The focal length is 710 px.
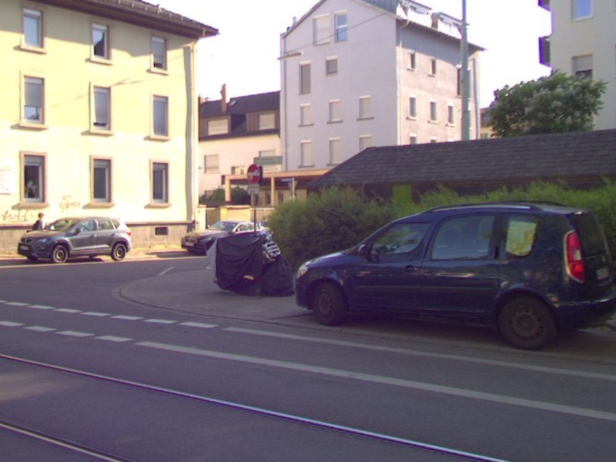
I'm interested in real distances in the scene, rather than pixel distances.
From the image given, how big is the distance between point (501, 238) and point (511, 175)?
23.0 ft

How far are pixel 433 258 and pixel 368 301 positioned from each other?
109 centimetres

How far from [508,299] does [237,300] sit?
5.02m

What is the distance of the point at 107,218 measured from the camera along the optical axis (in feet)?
81.8

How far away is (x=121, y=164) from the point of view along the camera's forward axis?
2953 centimetres

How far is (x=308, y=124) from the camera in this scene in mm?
51623

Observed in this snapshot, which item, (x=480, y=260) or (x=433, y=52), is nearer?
(x=480, y=260)

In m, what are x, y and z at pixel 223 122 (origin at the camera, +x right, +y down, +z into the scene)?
(-6.83, -8.46, 56.18)

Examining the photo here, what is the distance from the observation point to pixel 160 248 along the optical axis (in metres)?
31.1

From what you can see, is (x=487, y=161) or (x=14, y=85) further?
(x=14, y=85)

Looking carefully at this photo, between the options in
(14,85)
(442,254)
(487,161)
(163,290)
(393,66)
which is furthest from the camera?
(393,66)

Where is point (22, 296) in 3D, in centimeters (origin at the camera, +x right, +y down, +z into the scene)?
(-556, 127, 1310)

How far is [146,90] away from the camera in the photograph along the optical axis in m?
30.6

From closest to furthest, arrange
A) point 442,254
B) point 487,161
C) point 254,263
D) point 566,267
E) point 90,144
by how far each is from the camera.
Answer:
point 566,267 < point 442,254 < point 254,263 < point 487,161 < point 90,144

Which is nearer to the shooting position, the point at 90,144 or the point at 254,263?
the point at 254,263

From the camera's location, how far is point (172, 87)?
31969mm

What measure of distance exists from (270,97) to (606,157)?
46.8m

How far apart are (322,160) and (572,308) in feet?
141

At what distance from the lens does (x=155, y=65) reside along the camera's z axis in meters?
32.1

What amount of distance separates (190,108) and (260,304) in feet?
74.1

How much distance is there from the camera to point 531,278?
8527 mm

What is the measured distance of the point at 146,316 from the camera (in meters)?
10.7

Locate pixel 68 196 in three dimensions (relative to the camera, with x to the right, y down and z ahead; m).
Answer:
(-9.64, -1.33, 27.29)
